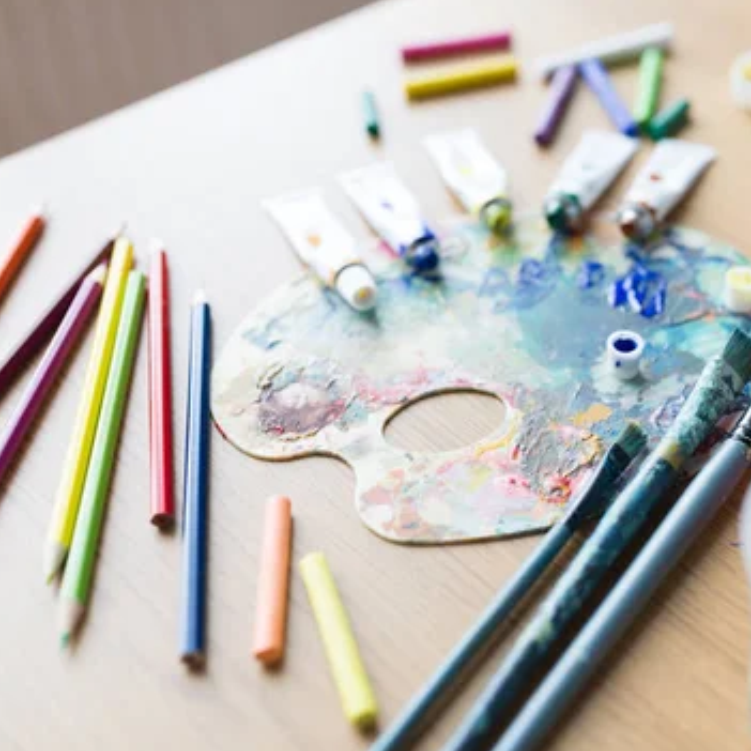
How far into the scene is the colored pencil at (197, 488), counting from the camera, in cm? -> 67.9 centimetres
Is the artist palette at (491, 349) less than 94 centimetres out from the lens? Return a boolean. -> true
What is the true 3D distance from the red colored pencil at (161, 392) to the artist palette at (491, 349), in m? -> 0.141 metres
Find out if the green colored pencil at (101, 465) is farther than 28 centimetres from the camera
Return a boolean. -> true
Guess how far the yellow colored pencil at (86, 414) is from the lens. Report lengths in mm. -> 711 millimetres
